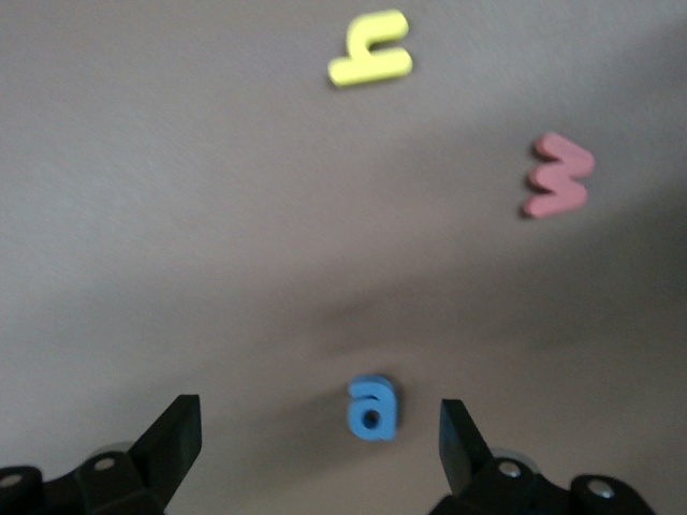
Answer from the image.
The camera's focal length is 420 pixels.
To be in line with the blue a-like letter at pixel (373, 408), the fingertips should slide 2.3 cm to the right.
